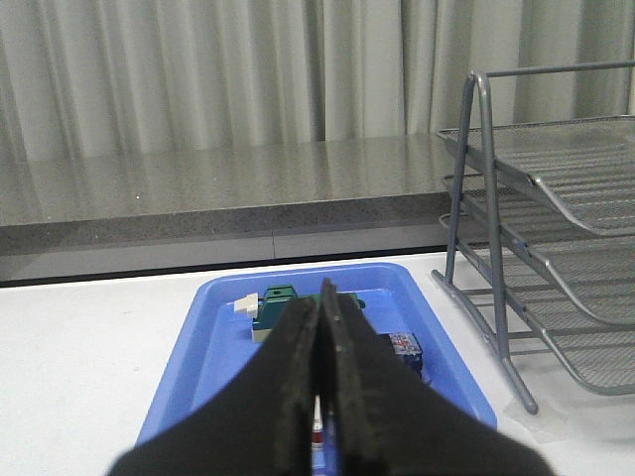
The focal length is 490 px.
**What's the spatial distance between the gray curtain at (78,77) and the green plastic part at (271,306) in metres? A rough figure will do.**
1.02m or so.

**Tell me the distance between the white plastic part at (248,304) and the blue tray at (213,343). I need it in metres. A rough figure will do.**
Roughly 0.06m.

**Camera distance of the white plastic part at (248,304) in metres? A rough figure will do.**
Its depth is about 0.53m.

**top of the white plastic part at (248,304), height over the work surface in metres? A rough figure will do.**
It reaches 0.04m.

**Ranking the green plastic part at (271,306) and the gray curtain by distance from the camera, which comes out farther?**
The gray curtain is deeper.

